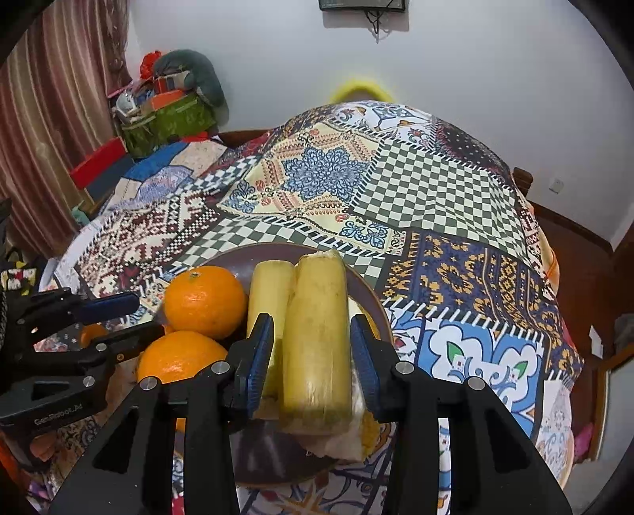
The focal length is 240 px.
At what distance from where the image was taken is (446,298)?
7.06 inches

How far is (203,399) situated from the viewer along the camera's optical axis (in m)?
0.062

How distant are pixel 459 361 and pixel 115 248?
1.275 feet

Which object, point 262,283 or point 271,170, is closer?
point 262,283

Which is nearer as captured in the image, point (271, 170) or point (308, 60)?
point (271, 170)

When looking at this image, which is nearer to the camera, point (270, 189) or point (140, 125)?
point (270, 189)

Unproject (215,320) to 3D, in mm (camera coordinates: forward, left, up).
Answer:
(150, 62, -38)

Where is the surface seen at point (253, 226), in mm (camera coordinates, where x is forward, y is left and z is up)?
(268, 63, 41)

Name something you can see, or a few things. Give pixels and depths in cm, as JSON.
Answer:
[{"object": "dark plate", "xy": [238, 262], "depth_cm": 21.2}]

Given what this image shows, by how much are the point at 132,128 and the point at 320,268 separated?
1.693 m

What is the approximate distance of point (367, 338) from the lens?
0.098m

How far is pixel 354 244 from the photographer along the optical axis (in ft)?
0.854

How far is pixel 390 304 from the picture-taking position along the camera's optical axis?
0.611ft

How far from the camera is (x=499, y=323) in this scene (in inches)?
6.07

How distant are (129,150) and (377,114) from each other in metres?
1.692

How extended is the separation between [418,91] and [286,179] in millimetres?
1067

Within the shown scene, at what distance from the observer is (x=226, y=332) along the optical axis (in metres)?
0.158

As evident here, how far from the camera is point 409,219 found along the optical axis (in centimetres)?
28.4
